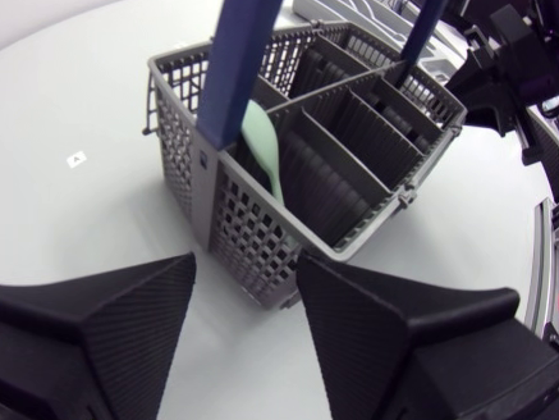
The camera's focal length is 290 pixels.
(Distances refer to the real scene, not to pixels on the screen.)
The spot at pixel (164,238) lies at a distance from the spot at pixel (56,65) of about 0.313 metres.
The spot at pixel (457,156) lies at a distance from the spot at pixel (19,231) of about 0.543 metres.
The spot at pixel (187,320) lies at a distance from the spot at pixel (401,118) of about 0.224 metres.
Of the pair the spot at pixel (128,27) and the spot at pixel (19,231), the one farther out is the spot at pixel (128,27).
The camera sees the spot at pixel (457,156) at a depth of 0.380 metres.
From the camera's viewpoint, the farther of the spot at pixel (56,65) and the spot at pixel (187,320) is the spot at pixel (56,65).
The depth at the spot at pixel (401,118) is 0.214 metres.
